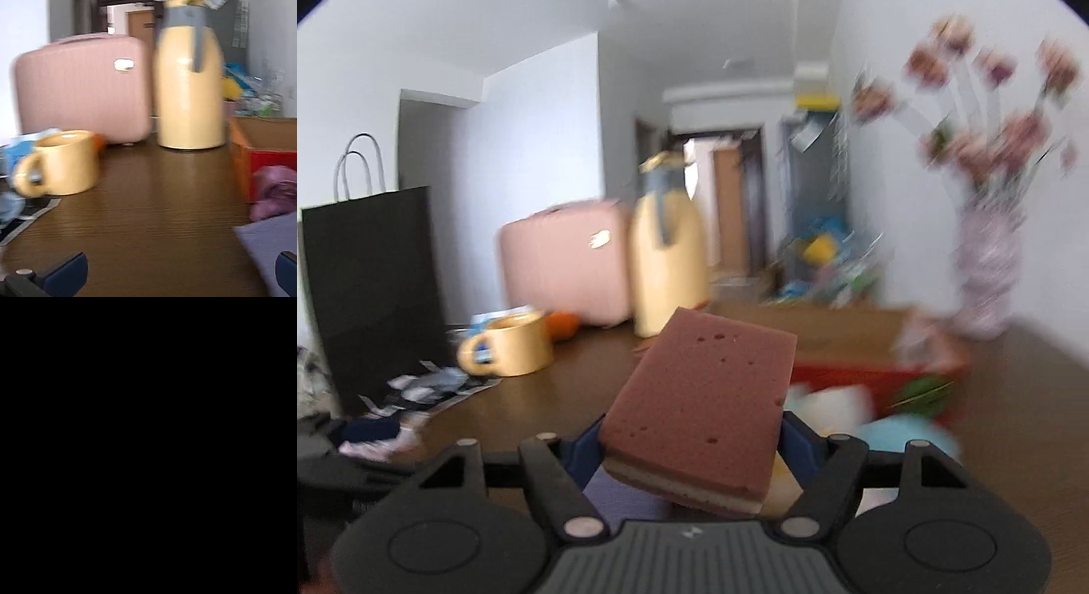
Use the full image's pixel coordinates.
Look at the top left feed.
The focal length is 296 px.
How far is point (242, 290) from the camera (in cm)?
23.0
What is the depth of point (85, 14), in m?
3.572
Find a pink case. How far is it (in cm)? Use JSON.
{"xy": [82, 87], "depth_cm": 56.5}
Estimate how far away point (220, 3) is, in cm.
274.0
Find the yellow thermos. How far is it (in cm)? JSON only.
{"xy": [189, 75], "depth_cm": 53.3}
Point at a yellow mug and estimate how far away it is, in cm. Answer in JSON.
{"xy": [62, 162], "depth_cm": 39.6}
